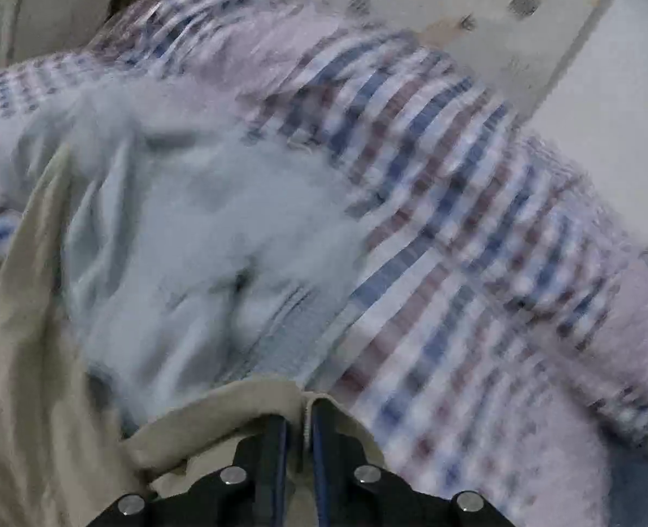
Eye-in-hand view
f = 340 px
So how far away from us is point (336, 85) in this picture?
About 48.2 centimetres from the camera.
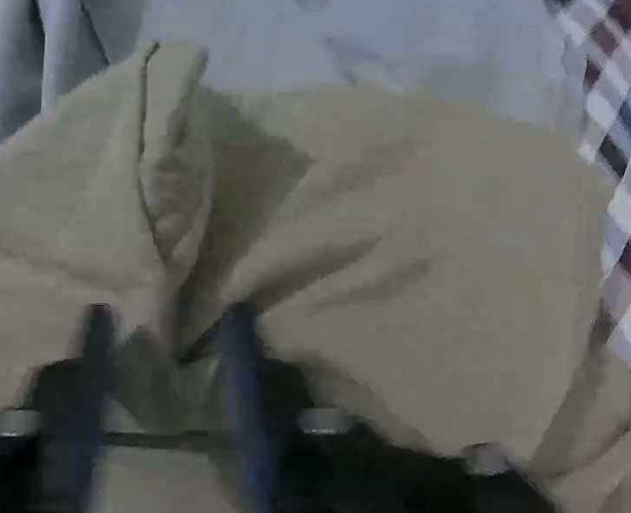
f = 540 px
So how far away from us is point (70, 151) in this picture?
About 13.2 centimetres from the camera.
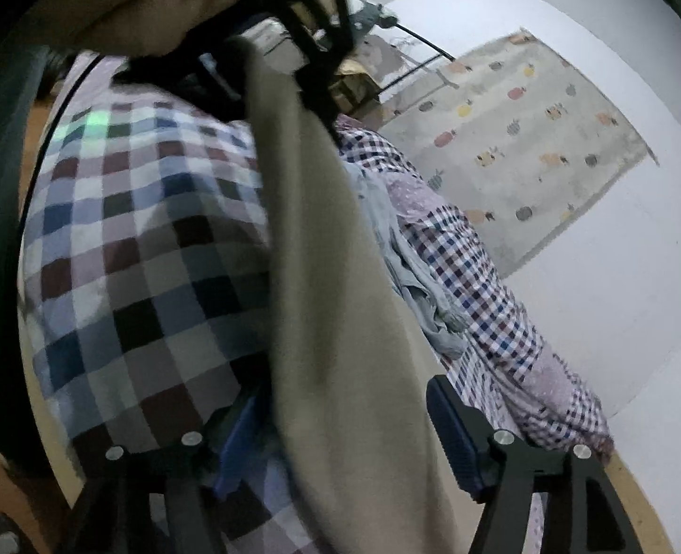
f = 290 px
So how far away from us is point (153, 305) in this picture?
About 12.4 centimetres from the camera.
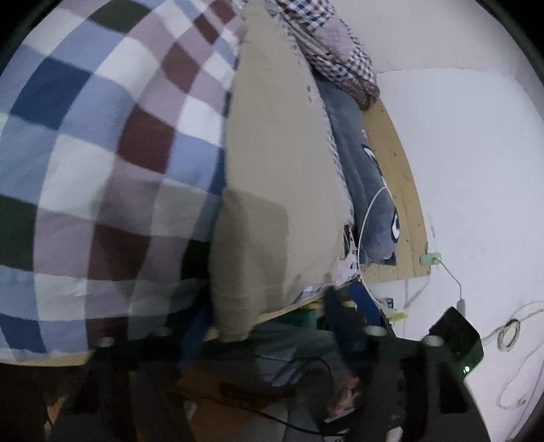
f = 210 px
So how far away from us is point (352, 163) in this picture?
About 75.5 centimetres from the camera.
